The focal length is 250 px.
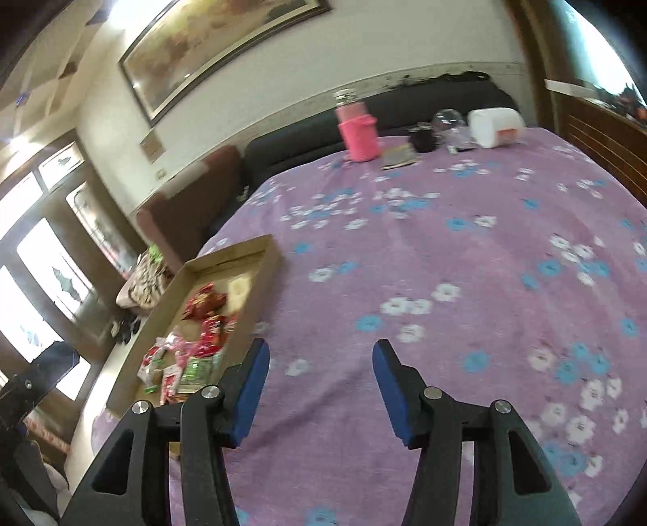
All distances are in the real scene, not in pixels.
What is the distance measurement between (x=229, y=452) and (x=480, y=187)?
17.74 inches

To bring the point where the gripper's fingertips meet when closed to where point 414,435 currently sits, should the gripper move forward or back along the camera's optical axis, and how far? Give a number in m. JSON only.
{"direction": "back", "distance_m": 0.069}

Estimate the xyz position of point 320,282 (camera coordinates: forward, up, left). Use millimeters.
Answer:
(289, -3, 0)

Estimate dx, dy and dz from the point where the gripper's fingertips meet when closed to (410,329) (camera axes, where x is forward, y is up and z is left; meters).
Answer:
(0.068, -0.006, -0.076)

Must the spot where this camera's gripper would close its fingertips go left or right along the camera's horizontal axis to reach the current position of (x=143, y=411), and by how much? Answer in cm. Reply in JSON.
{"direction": "left", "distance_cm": 5.8}

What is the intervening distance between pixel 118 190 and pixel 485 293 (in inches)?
144.48

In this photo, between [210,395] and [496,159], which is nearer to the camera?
[210,395]

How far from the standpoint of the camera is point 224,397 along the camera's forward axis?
7.2 cm

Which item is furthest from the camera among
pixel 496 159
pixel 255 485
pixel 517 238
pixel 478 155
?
pixel 478 155

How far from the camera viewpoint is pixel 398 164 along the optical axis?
1.472ft

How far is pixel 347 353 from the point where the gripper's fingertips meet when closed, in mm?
85

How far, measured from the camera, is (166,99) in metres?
1.426

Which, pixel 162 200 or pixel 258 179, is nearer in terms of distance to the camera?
pixel 162 200

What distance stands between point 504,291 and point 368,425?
162 millimetres

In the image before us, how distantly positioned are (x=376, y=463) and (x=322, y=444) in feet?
0.142

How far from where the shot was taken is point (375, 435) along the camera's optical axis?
0.145 meters

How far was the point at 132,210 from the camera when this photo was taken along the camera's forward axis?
246.3 cm

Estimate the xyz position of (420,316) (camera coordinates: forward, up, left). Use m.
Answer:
(0.203, -0.032, -0.088)

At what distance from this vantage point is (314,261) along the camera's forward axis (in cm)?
32.1

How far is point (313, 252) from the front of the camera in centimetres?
33.8

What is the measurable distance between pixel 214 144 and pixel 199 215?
840mm

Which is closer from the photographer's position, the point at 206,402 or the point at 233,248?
the point at 206,402

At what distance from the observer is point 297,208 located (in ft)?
1.532

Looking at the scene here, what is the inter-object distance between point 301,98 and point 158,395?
180.0 centimetres

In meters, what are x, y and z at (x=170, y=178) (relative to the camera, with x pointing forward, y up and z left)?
(2.066, 1.030, 1.523)

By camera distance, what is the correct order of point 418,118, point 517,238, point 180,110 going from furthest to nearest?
point 180,110
point 418,118
point 517,238

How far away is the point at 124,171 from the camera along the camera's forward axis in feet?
6.761
